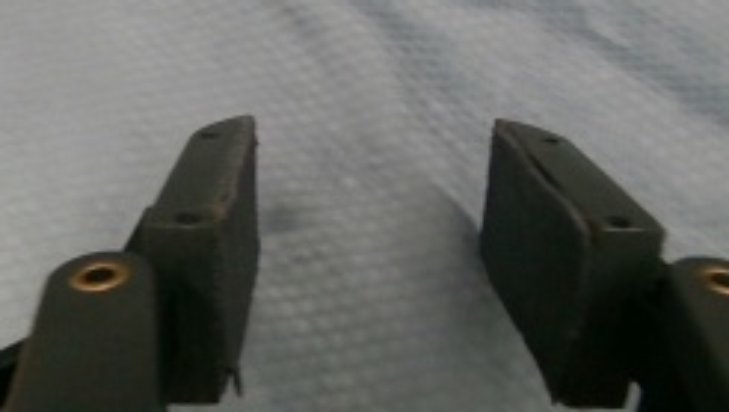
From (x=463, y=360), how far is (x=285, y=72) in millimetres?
64

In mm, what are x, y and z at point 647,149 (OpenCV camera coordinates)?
(54, -11, 126)

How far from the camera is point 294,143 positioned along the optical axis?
0.122 meters

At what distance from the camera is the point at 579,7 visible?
14.1 cm

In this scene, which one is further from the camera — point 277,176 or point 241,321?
point 277,176

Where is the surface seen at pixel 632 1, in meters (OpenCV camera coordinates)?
(0.059, -0.045, 0.143)

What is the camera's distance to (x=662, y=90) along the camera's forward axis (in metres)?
0.132

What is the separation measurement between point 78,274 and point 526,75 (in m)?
0.097

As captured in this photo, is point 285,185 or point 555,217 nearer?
point 555,217

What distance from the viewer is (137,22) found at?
5.17 inches

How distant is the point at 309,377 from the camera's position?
0.104m

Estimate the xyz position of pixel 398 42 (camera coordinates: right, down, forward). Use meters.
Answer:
(0.007, -0.034, 0.134)

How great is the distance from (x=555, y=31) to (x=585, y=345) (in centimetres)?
8.3

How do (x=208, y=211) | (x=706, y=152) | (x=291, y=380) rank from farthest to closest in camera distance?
(x=706, y=152), (x=291, y=380), (x=208, y=211)

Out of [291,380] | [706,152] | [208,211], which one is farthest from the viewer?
[706,152]

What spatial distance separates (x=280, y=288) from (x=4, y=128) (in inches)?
2.45

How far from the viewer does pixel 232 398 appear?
102mm

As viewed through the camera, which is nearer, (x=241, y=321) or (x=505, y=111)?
(x=241, y=321)

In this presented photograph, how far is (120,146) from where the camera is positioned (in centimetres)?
11.8

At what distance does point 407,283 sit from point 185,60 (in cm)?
6.3

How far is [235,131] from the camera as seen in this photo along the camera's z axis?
3.68 inches

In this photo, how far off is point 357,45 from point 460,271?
5.2 centimetres

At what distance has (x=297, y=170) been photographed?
11.9 centimetres
